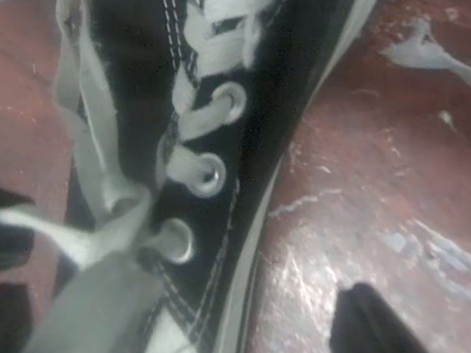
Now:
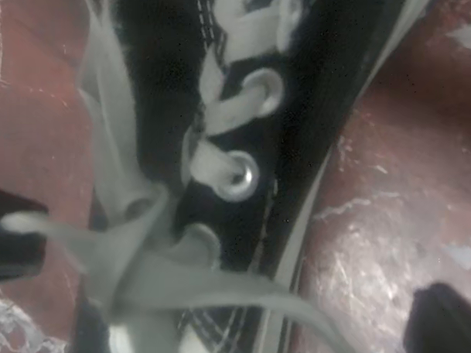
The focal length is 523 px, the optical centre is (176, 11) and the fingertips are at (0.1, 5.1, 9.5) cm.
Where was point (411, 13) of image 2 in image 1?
[349, 35]
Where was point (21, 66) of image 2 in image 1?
out of view
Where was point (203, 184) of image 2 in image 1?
[178, 183]
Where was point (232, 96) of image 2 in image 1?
[202, 106]
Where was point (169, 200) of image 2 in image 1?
[150, 198]
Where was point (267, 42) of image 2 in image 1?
[234, 60]
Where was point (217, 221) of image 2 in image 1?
[190, 216]
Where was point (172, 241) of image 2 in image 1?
[152, 235]
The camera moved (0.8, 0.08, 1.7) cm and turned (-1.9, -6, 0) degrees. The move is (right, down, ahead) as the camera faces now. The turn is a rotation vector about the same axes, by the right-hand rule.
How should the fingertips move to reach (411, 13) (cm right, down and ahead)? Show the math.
Match in image 1: (349, 35)
Lens distortion: small
Without the rotation = (349, 35) rotated by (1.9, 6, 0) degrees = (412, 18)
Parallax in y = 18 - 13 = 5 px, too small to triangulate
Depth ~ 11.6 cm
Right of the camera = (x - centre x) * depth / focal length = (411 - 176) * 11.6 / 523 = 5.2 cm
Down from the camera = (y - centre y) * depth / focal length = (13 - 11) * 11.6 / 523 = 0.0 cm
Offset = (right, down, depth) - fingertips = (5.2, 0.0, 11.6) - (0.1, 5.1, 9.5) = (5.1, -5.1, 2.1) cm
Between the fingers? no
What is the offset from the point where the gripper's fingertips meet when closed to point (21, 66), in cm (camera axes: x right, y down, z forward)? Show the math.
Match in image 1: out of view, so can't triangulate
Depth ~ 22.1 cm
Right of the camera = (x - centre x) * depth / focal length = (21 - 176) * 22.1 / 523 = -6.5 cm
Down from the camera = (y - centre y) * depth / focal length = (66 - 11) * 22.1 / 523 = 2.3 cm
Offset = (right, down, depth) - fingertips = (-6.5, 2.3, 22.1) - (0.1, 5.1, 9.5) = (-6.6, -2.8, 12.6) cm
Between the fingers? no
